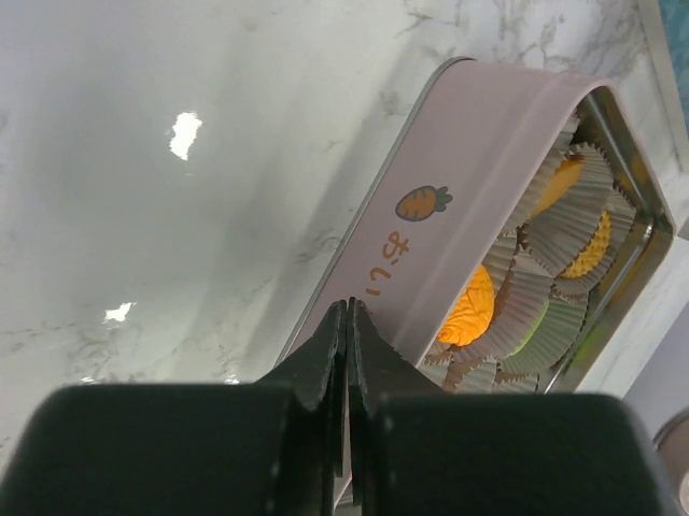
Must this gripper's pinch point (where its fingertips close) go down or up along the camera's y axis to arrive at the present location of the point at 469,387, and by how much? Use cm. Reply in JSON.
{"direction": "down", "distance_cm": 4.6}

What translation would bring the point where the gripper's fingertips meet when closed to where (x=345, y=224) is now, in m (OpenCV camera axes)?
(0.000, -0.033, 0.016)

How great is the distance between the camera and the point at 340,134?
0.15 meters

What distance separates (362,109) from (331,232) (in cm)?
4.7

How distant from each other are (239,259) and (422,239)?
0.206ft

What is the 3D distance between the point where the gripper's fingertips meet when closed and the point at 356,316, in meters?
0.02

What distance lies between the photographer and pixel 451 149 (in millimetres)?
144

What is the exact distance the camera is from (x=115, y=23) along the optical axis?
3.83 inches

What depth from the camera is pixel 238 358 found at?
163 millimetres

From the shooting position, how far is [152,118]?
4.34 inches

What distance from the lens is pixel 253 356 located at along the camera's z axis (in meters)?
0.17

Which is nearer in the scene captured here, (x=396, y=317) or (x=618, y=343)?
(x=396, y=317)

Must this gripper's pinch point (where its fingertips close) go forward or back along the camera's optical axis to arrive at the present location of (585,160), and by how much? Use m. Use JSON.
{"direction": "forward", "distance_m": 0.034}

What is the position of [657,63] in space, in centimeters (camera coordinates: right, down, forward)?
(18.5, -11.8, 25.2)

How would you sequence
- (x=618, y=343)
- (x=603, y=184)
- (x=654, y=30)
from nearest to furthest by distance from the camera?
(x=603, y=184)
(x=654, y=30)
(x=618, y=343)

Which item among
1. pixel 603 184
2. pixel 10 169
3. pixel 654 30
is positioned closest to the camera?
pixel 10 169

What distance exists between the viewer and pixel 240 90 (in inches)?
4.74

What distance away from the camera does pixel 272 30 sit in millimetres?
118

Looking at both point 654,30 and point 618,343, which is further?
point 618,343

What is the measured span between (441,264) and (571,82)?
0.07m

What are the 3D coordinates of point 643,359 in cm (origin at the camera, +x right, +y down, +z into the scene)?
(45.4, 15.5, 64.7)

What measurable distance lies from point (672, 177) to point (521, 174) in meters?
0.34

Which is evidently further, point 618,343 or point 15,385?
point 618,343

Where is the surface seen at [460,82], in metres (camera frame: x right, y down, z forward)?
(0.039, -0.064, 0.151)

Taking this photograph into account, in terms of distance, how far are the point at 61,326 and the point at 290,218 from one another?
7.6 cm

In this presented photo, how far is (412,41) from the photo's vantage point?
0.15 meters
